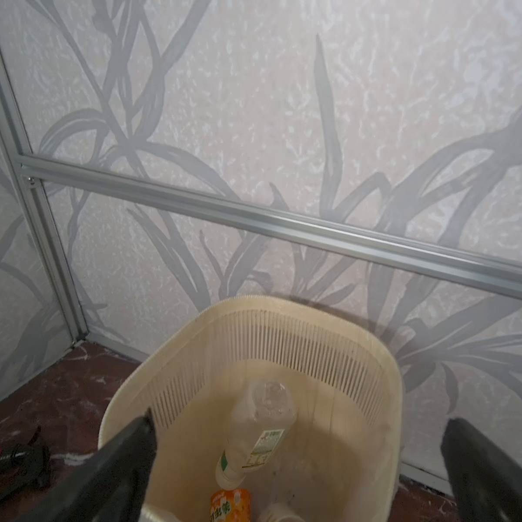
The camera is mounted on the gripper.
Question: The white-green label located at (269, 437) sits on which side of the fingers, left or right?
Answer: left

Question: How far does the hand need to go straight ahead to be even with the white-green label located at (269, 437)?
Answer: 6.9 inches

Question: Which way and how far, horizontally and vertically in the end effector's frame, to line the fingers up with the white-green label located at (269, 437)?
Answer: 1.1 inches to the left, then 10.3 inches down

